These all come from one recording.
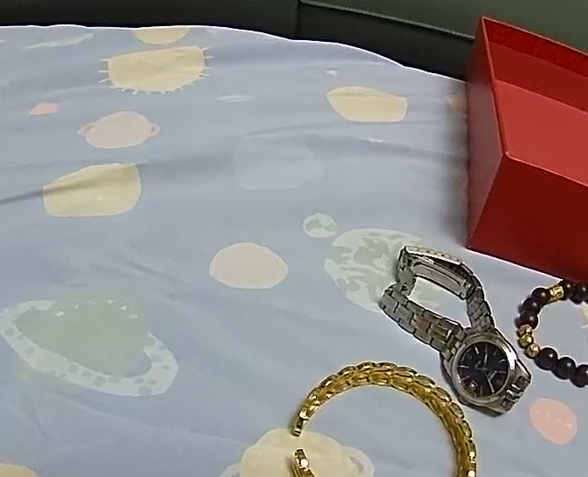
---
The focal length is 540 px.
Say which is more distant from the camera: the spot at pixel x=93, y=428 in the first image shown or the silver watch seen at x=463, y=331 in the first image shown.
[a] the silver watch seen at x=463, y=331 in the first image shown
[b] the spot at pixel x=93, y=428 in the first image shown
[a] the silver watch seen at x=463, y=331 in the first image shown
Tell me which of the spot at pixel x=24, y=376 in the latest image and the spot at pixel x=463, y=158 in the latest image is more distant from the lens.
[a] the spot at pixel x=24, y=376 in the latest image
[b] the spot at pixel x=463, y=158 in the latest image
[b] the spot at pixel x=463, y=158 in the latest image
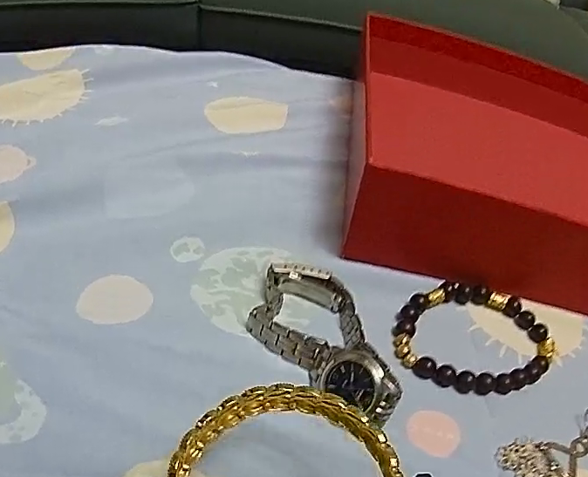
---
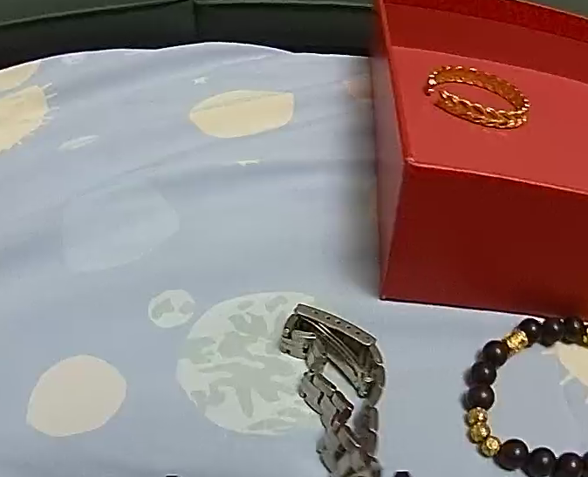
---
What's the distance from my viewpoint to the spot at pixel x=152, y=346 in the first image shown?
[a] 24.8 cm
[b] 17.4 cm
[b] 17.4 cm
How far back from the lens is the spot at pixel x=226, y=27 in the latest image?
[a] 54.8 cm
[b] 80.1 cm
[b] 80.1 cm
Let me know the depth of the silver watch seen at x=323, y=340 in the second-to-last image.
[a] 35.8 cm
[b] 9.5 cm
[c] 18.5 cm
[c] 18.5 cm
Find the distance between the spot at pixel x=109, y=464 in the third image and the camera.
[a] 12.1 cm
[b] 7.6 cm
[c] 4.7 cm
[a] 12.1 cm
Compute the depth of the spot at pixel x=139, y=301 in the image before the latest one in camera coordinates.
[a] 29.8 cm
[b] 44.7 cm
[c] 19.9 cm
[c] 19.9 cm
